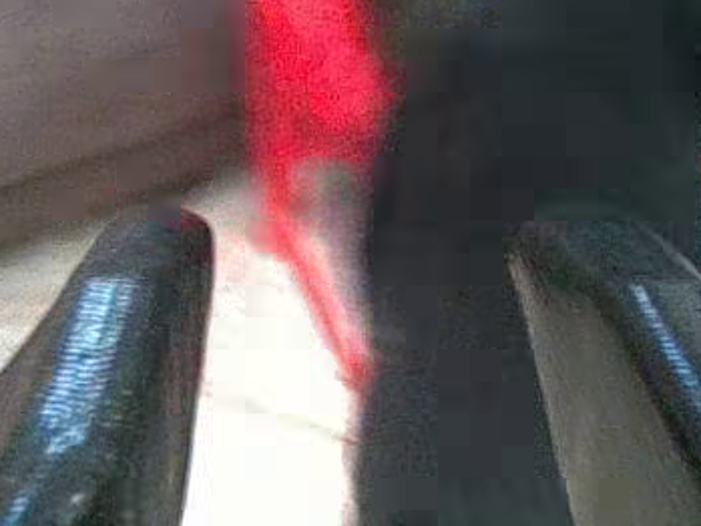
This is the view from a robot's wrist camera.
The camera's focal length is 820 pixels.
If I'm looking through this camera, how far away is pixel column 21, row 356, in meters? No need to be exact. 0.07
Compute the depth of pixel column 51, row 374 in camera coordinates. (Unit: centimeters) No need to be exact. 6
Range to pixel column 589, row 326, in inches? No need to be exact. 3
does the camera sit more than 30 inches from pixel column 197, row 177 yes
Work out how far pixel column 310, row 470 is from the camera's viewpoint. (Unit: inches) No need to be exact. 32
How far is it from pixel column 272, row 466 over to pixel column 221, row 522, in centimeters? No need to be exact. 7
